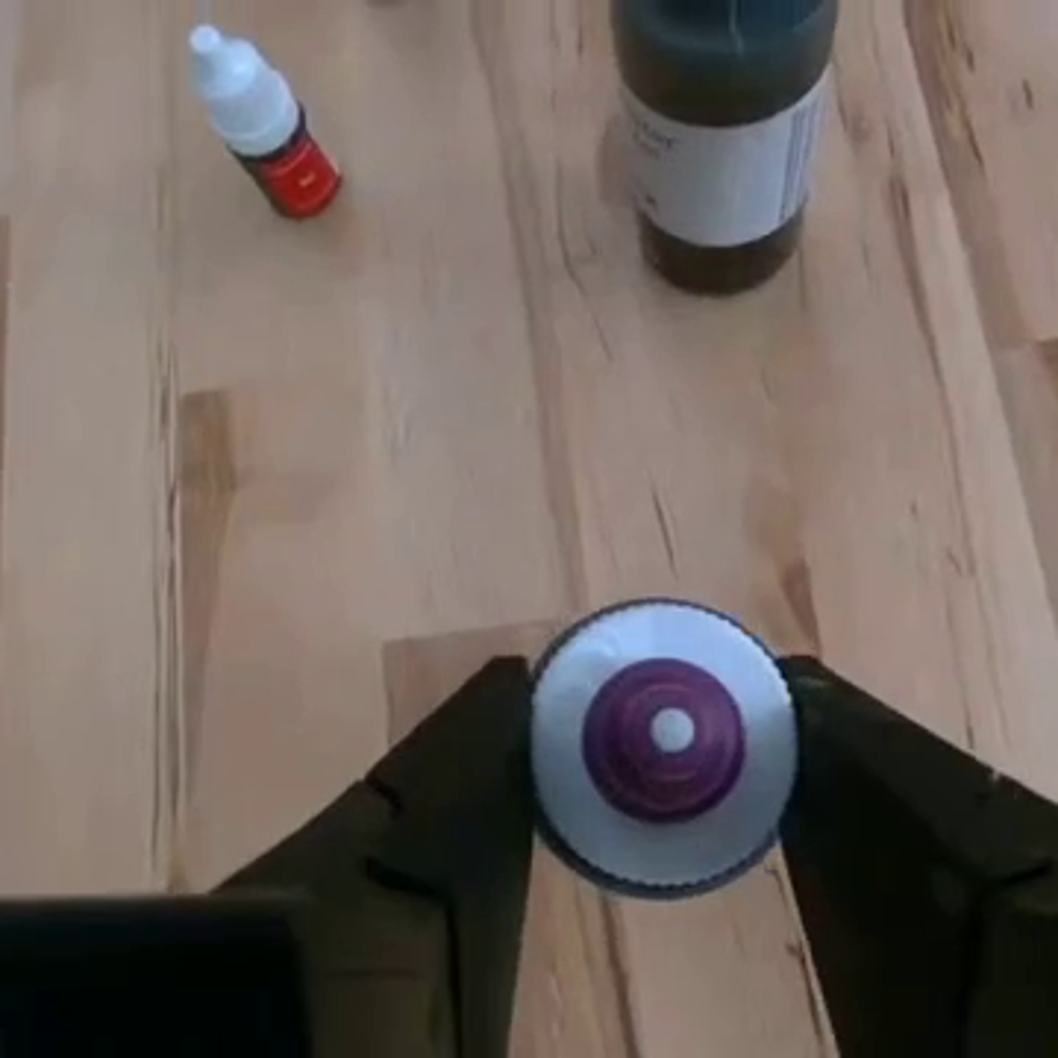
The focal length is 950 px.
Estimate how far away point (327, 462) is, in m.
0.210
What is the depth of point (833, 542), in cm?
19.0
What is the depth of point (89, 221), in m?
0.234
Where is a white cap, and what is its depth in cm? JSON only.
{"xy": [248, 98], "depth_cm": 18.8}
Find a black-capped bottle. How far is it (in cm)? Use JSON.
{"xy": [718, 57], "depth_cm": 13.4}
